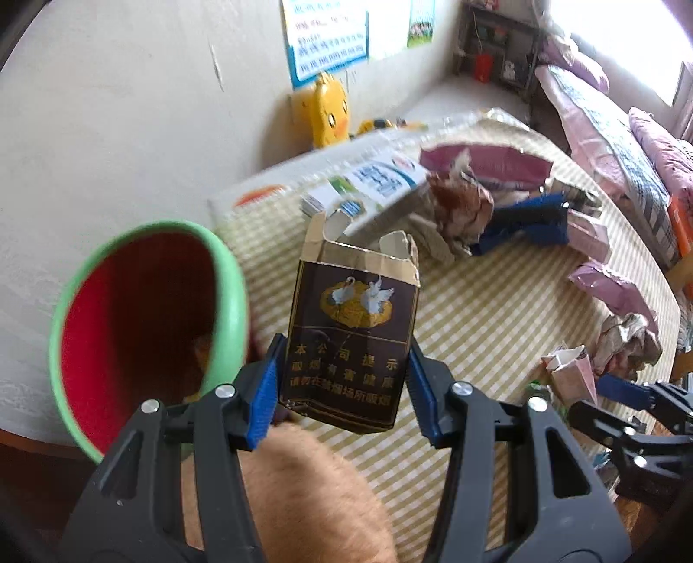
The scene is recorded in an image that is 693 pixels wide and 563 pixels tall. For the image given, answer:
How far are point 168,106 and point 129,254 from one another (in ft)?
0.889

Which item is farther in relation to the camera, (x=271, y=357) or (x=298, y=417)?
(x=298, y=417)

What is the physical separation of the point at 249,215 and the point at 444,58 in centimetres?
196.7

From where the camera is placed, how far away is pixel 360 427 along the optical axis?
9.7cm

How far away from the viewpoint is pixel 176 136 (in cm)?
35.1

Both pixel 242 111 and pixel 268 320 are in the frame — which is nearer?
pixel 268 320

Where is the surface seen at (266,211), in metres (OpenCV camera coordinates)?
(-0.077, -0.059, 0.245)

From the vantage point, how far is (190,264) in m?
0.236

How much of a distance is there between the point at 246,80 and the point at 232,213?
37.5 cm

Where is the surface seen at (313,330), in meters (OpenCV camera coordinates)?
(-0.012, 0.022, 0.099)

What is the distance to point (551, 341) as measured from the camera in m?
0.172

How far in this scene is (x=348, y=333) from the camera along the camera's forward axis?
9.9 centimetres

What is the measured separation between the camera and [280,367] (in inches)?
3.87

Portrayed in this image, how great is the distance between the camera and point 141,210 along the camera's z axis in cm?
35.8

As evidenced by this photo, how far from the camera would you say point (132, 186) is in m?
0.319

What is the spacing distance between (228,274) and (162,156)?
0.354 meters

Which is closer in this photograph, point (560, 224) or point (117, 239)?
point (560, 224)

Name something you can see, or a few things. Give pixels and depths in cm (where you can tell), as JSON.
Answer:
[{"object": "dark brown cigarette pack", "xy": [351, 333], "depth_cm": 9.9}, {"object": "yellow duck toy", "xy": [327, 108], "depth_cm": 55.4}, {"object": "bed", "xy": [615, 130]}]
